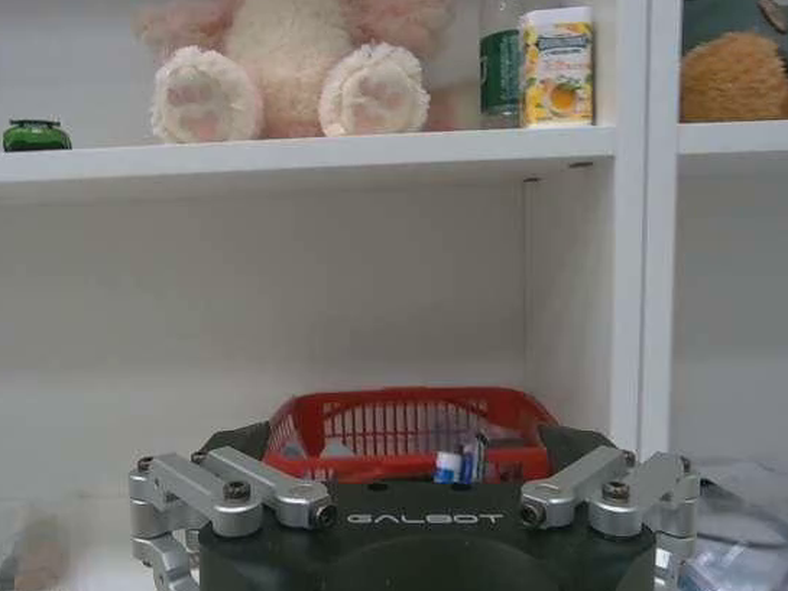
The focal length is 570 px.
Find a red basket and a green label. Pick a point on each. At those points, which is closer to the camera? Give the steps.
Red basket: at (395, 429), depth ≈ 60.5 cm
Green label: at (498, 46), depth ≈ 42.4 cm
Depths: 42.4 < 60.5
Closer: green label
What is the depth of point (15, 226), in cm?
59.5
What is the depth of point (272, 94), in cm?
42.4
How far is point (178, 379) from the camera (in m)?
0.615
